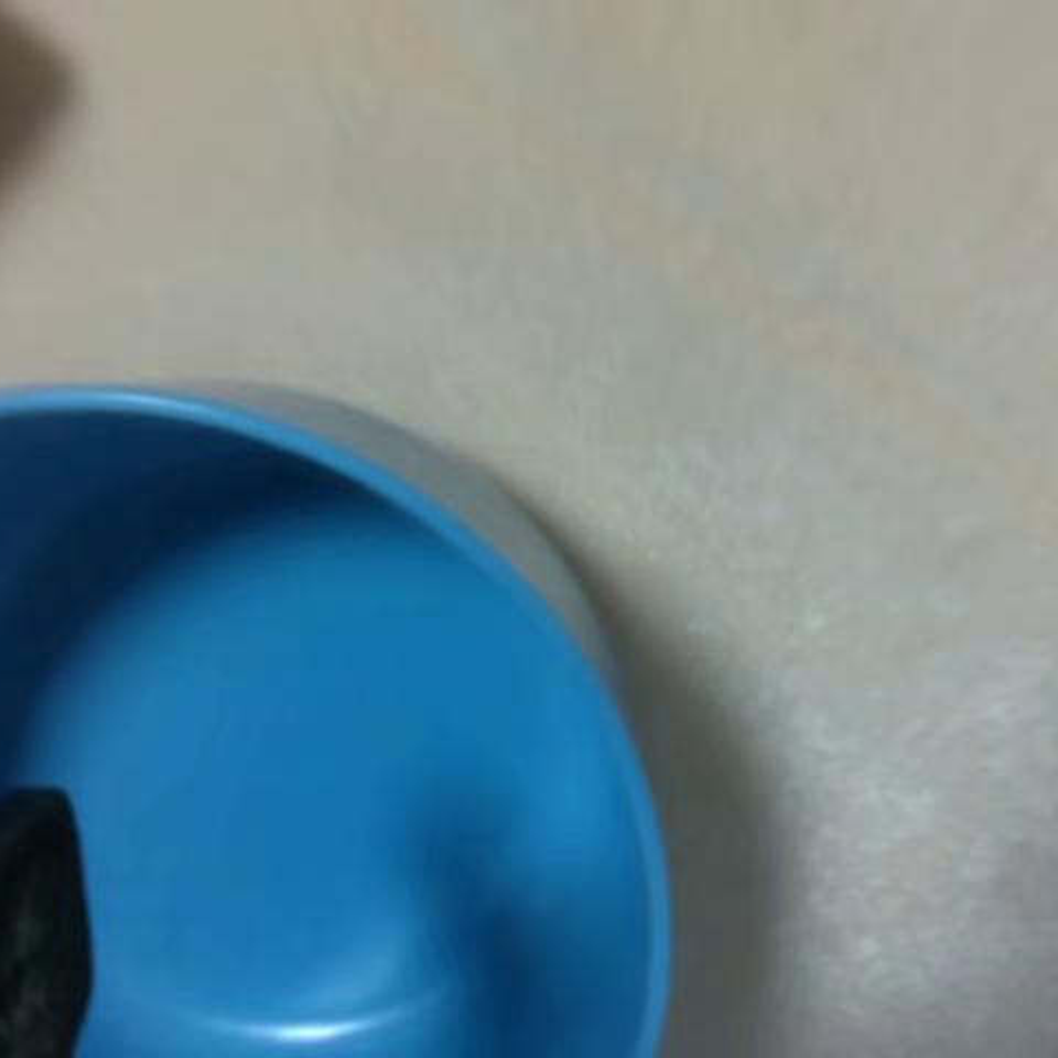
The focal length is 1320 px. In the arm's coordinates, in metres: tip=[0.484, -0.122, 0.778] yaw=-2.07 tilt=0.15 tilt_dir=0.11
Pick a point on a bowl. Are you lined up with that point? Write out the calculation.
Bowl: at (305, 671)
Spot straight below the gripper: (615, 622)
Gap right in the image: about -0.044 m
Gap up in the image: about -0.008 m
Image right, in the arm's axes = (cos(yaw), sin(yaw)) = (cos(-2.07), sin(-2.07)) = (-0.479, -0.878)
Image up, in the arm's axes = (-sin(yaw), cos(yaw)) = (0.878, -0.479)
Move = gap right * image right + gap up * image up = -0.044 * (-0.479, -0.878) + (-0.008) * (0.878, -0.479) = (0.014, 0.042) m
New position = tip + move = (0.484, -0.122) + (0.014, 0.042) = (0.498, -0.080) m
Distance to move = sqrt(0.014^2 + 0.042^2) = 0.044 m
Lined up (within 0.02 m)? 0.044 >= 0.02, so no
